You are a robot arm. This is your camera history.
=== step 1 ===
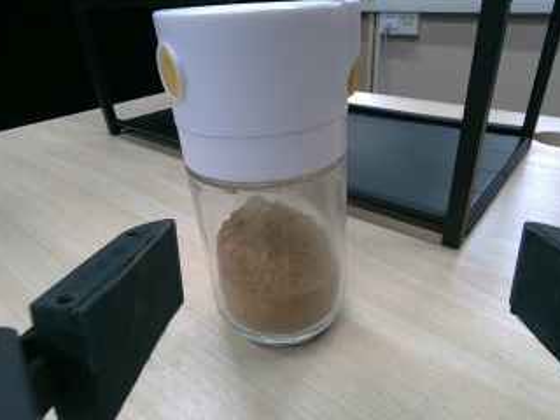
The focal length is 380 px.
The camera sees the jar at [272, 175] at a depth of 12.7 centimetres.
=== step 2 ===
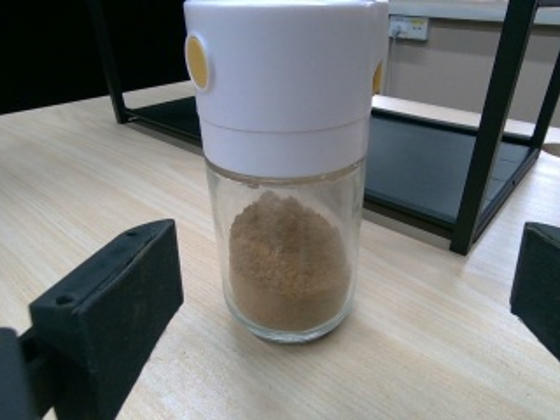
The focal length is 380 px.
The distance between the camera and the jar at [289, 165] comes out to 12.5 centimetres.
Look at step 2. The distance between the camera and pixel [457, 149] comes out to 33.0 centimetres.
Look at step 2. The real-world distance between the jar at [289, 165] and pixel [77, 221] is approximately 20.5 centimetres.
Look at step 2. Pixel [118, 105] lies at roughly 43.7 centimetres from the camera.
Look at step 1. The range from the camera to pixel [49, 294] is 6.5 centimetres.
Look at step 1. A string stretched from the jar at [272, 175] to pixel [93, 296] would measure 7.3 centimetres.
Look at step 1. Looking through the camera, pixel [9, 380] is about 5.2 centimetres away.
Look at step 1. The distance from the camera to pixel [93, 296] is 6.5 centimetres.
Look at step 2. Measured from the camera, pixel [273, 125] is 11.8 centimetres away.
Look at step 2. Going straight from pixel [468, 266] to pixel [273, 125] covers 15.5 centimetres.
